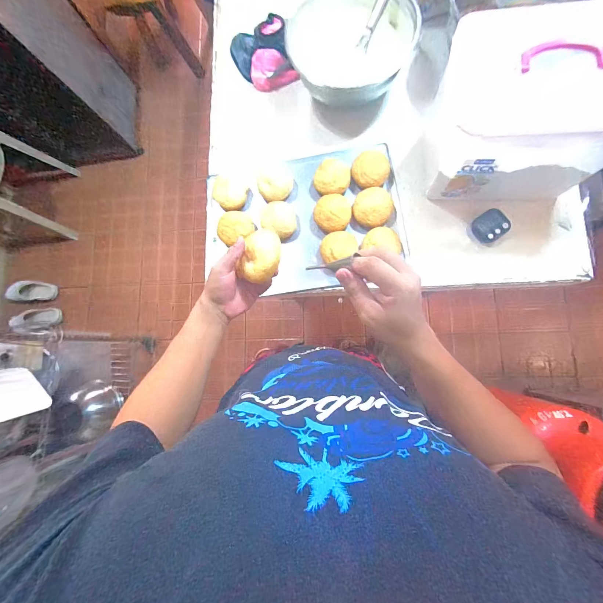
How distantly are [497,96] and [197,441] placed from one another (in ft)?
2.489

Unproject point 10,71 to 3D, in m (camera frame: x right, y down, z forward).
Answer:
(-1.079, -0.850, 1.083)

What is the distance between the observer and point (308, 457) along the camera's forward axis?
0.231 metres

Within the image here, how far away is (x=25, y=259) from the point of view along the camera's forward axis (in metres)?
1.625

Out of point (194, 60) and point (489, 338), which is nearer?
point (489, 338)

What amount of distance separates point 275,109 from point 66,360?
149.9 centimetres

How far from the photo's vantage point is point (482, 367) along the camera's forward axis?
4.183ft

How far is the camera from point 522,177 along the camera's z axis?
0.538 m

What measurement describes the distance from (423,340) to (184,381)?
1.102 ft

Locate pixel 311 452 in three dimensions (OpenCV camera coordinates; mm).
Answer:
(8, 123, 237)

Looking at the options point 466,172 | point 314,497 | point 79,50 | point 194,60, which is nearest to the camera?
point 314,497

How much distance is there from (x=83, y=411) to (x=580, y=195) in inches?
67.53

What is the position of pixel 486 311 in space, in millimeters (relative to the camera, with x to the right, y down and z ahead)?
(817, 43, 1293)

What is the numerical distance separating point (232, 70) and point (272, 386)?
801 millimetres

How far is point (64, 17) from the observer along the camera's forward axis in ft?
3.623

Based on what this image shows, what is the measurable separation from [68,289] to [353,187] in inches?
67.16

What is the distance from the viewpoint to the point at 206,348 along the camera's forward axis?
1.522 ft

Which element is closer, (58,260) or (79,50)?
(79,50)

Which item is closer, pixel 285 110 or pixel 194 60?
pixel 285 110

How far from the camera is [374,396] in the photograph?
32.9 cm

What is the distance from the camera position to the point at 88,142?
1.436 m

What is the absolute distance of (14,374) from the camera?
2.820 feet

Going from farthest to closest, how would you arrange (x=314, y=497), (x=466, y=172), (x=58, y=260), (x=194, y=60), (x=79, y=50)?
(x=58, y=260) → (x=194, y=60) → (x=79, y=50) → (x=466, y=172) → (x=314, y=497)
